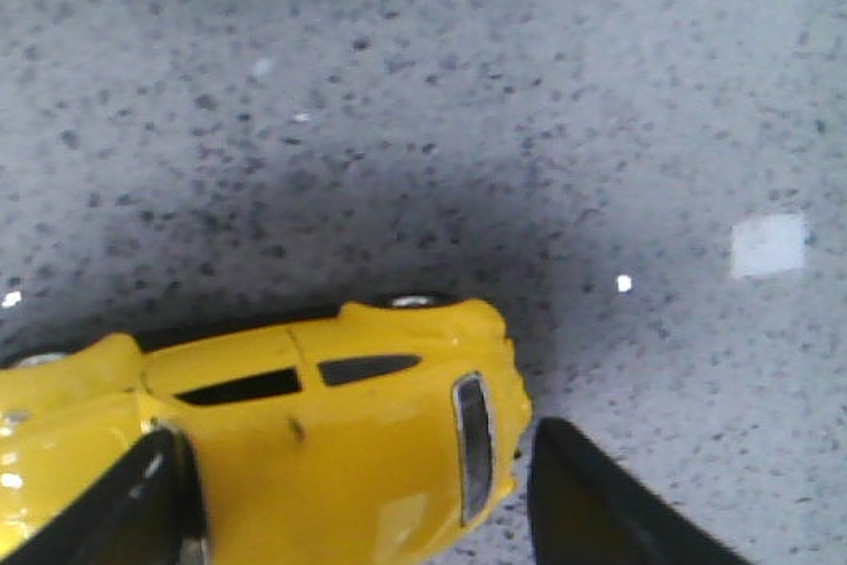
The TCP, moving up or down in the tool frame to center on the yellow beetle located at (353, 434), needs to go 9 mm up.
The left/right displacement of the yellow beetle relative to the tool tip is 2 mm left.
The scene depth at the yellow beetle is 114 mm.
